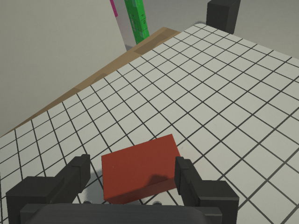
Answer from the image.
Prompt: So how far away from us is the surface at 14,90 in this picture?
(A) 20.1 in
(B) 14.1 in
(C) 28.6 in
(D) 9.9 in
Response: A

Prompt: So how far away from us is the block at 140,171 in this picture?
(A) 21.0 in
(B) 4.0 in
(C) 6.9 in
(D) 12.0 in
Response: C

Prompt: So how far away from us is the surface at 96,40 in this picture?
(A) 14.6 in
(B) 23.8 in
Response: B

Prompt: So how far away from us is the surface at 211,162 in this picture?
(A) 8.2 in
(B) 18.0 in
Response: A

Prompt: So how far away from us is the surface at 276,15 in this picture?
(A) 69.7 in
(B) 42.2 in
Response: A

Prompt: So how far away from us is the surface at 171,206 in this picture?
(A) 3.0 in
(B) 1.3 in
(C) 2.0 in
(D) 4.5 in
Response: A

